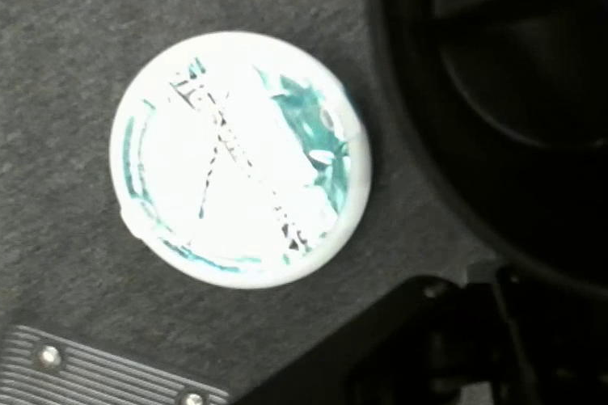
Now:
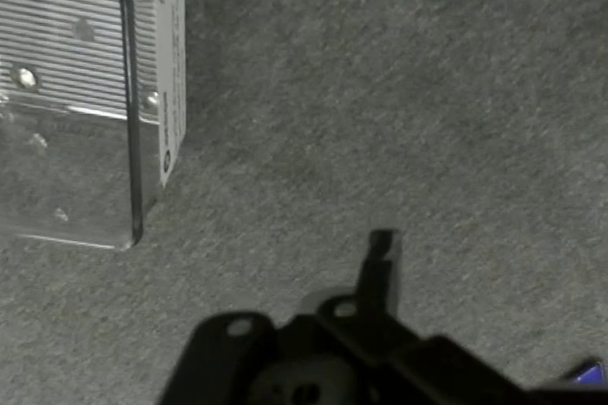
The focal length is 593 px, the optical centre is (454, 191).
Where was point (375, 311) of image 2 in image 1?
on the gripper
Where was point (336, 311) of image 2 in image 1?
on the gripper
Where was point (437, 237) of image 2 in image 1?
out of view
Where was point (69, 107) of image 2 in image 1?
out of view
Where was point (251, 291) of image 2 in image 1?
out of view
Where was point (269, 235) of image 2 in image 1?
out of view
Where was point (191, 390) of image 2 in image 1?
on the gripper
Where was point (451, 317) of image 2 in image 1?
out of view
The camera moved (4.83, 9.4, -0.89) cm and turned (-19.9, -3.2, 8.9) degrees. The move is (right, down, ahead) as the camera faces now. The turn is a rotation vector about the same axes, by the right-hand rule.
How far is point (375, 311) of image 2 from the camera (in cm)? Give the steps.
In image 1: it moves with the camera, so can't triangulate
Depth: about 11.5 cm
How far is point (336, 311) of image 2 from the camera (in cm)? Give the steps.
In image 1: it moves with the camera, so can't triangulate
Depth: about 11.3 cm
